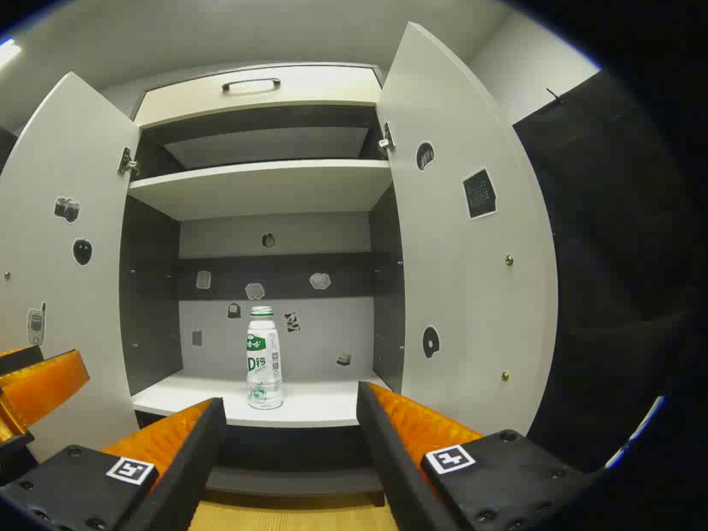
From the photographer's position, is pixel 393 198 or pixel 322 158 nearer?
pixel 393 198

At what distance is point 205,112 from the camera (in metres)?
0.378

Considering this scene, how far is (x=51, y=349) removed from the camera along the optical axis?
14.6cm

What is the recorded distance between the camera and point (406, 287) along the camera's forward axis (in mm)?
408

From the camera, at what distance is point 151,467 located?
4.5 centimetres

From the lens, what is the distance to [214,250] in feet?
2.102

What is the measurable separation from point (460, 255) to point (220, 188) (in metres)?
0.407

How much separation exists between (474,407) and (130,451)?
9.78 inches

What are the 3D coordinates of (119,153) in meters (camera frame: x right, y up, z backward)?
(-0.361, 0.223, -0.290)

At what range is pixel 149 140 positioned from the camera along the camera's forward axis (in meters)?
0.386

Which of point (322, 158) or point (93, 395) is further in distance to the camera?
point (322, 158)

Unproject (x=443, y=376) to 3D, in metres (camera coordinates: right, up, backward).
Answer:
(0.105, -0.132, -0.270)

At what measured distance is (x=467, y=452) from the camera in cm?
6.6

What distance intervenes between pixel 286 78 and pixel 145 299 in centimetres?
58.7

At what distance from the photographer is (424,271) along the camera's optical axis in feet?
1.127

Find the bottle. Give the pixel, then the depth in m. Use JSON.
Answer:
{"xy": [263, 359], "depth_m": 0.412}

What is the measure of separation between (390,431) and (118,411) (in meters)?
0.448

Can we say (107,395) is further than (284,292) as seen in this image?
No
